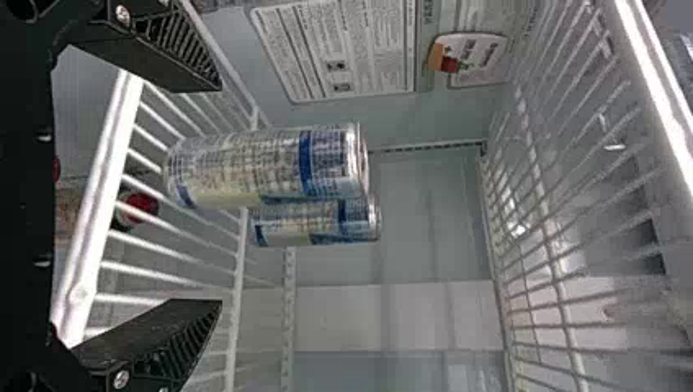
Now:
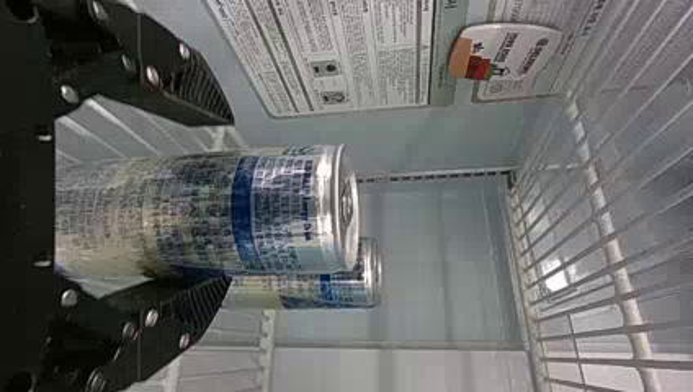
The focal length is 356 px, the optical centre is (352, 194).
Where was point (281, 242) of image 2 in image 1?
[328, 178]
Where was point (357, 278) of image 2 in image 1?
[365, 219]
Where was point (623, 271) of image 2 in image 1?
[544, 204]
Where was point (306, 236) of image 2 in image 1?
[342, 174]
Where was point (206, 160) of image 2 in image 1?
[279, 133]
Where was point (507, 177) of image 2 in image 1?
[480, 147]
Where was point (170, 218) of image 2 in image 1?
[262, 166]
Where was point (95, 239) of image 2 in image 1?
[215, 181]
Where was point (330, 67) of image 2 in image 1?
[340, 65]
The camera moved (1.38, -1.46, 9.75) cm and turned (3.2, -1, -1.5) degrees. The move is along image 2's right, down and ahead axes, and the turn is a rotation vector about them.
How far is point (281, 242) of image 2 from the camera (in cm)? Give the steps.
In image 1: (328, 178)
Lens distortion: small
Corrected for the turn = (328, 178) rotated by (-3.2, 1, 1.5) degrees = (334, 197)
Disparity in x = 334 − 281 = 53 px
Pixels from centre = 334 − 352 = -18 px
Depth = (focal length × move right − pixels from centre × move ahead) / disparity = (356 × 1.38 − (-18) × 9.75) / 53 = (491.28 − (-175.5)) / 53 = 666.78 / 53 = 12.6 cm
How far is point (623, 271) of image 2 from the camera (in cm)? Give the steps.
In image 1: (544, 204)
Lens distortion: small
Corrected for the turn = (544, 204) rotated by (-3.2, 1, 1.5) degrees = (552, 229)
Disparity in x = 552 − 623 = -71 px
Pixels from centre = 552 − 352 = 200 px
Depth = (focal length × move right − pixels from centre × move ahead) / disparity = (356 × 1.38 − 200 × 9.75) / (-71) = (491.28 − 1950) / (-71) = -1458.72 / (-71) = 20.5 cm
